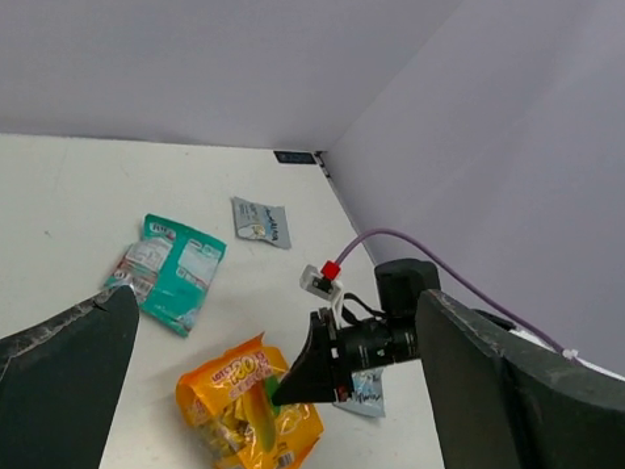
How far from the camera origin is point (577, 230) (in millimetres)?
817

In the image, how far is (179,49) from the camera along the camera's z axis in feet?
2.410

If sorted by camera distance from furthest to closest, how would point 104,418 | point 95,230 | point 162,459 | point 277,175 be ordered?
point 277,175 → point 95,230 → point 162,459 → point 104,418

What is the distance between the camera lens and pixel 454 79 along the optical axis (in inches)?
37.22

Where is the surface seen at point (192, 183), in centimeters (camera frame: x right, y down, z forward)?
(-20.5, -8.7, 87.4)

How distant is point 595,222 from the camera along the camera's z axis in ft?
2.612

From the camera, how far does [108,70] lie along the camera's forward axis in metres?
0.710

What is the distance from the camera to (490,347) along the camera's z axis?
0.098 m

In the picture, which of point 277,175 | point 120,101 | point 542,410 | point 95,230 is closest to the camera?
point 542,410

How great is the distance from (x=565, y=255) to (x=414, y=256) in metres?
0.283

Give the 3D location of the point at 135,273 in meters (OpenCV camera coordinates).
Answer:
(-0.239, 0.053, 0.686)

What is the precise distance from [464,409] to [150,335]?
62.4 centimetres

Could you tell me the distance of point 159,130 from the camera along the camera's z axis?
866 millimetres

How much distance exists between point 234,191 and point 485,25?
1.705 ft

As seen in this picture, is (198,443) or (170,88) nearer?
(198,443)

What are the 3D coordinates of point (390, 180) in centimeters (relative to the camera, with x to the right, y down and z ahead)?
(15.9, -11.0, 106.5)

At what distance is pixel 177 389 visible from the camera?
0.611 meters

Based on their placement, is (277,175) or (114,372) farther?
(277,175)

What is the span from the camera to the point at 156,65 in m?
0.741

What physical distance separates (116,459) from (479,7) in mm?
888

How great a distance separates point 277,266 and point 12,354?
0.791 metres

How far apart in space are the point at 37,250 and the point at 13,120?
0.204 meters

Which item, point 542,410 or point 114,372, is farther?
point 114,372
